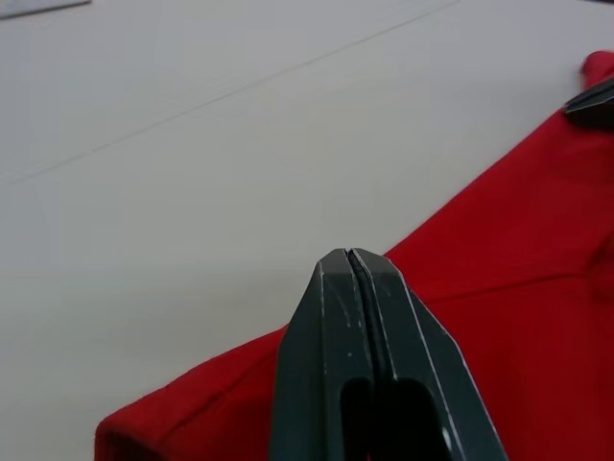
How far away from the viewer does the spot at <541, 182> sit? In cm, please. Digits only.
18.6
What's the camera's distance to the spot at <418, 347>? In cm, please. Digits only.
6.1
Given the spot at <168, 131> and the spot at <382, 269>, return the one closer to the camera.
spot at <382, 269>
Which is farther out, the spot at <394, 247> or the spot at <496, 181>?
spot at <496, 181>
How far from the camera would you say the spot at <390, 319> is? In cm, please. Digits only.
6.4
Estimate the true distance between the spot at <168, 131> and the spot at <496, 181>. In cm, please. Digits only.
19.6
